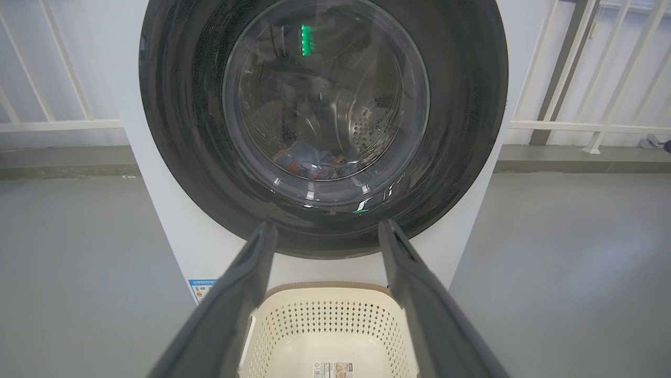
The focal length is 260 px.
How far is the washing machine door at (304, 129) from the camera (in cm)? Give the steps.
True size ≈ 45.1 cm
Edges: (150, 129), (498, 129)
Size in the image = 498 − 150 = 348 px
Distance from the camera = focal length × true size ÷ size in the image = 260 × 45.1 ÷ 348 = 33.7 cm
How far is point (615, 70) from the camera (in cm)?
116.0
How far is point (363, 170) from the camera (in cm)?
42.4
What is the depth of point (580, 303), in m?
0.595
